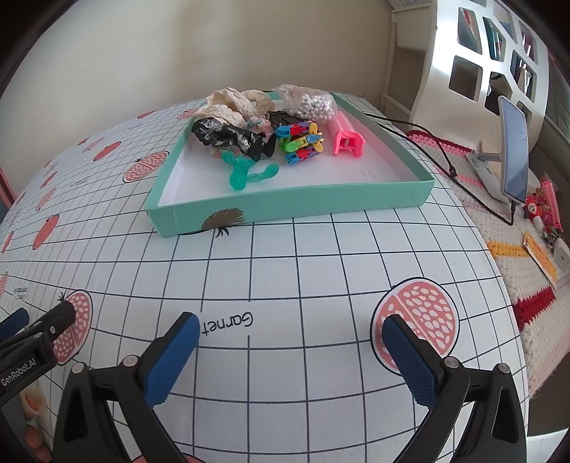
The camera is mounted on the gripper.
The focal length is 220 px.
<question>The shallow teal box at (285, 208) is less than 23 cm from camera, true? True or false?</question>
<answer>true</answer>
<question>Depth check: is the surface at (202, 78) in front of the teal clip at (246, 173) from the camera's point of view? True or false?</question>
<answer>false</answer>
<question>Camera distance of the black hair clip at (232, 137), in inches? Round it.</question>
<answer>7 in</answer>
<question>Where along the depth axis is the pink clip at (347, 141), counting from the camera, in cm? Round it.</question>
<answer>21 cm</answer>
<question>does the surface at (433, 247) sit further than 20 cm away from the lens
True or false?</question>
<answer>false</answer>
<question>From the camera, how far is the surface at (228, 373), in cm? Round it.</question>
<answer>10 cm</answer>
